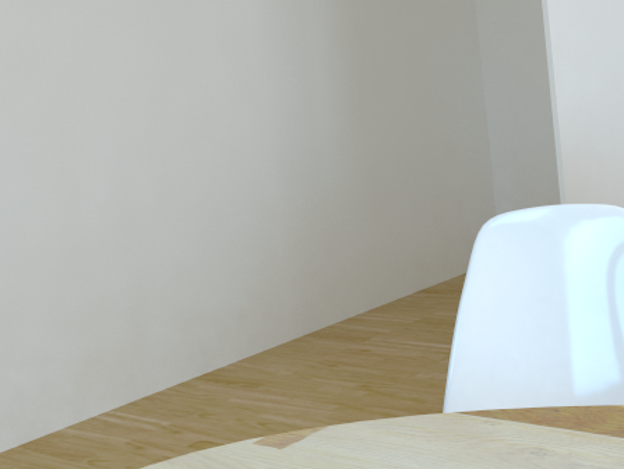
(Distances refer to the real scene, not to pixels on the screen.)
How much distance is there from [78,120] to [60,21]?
0.34 meters

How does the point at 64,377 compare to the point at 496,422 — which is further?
the point at 64,377

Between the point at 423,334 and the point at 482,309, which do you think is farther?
the point at 423,334

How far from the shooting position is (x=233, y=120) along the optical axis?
473 cm

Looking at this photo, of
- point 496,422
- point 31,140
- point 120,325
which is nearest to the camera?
point 496,422

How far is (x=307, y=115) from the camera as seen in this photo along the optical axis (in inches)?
198

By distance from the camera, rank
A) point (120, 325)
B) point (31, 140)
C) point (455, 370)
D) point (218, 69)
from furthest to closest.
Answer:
point (218, 69) → point (120, 325) → point (31, 140) → point (455, 370)

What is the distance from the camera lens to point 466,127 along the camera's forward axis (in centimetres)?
586

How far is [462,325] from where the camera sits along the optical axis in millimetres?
1996

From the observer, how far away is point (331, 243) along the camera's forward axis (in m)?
5.17

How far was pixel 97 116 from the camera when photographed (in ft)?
14.0

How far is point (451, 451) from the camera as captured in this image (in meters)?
1.44

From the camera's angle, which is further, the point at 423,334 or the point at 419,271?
the point at 419,271

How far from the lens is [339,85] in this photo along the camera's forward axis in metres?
5.18

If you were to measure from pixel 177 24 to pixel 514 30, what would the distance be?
1932 mm

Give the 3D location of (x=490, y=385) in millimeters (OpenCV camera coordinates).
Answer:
(287, 242, 1994)

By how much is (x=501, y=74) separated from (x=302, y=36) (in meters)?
1.29

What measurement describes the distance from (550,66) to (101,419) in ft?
6.25

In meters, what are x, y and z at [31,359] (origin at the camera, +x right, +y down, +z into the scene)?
(-0.91, 0.40, 4.10)

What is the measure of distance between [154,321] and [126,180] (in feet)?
1.71

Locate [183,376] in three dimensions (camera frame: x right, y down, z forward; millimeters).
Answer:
(-468, 515, 4589)

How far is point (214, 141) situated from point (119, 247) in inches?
23.2

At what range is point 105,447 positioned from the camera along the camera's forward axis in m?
3.95
